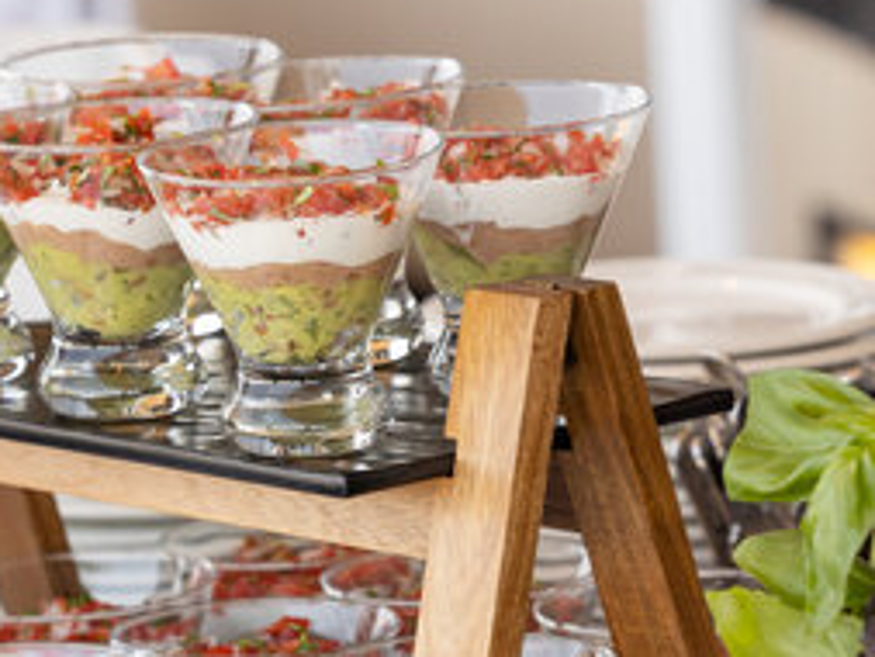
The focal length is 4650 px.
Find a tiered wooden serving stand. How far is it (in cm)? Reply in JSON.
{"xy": [402, 499], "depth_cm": 137.9}
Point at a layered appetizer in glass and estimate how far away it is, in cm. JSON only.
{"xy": [299, 264], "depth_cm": 137.7}
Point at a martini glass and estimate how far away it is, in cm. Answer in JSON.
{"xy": [523, 188], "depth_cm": 141.5}
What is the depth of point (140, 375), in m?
1.448
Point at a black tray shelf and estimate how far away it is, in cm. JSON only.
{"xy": [195, 433], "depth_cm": 142.1}
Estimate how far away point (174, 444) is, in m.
1.407
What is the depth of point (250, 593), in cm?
161.3
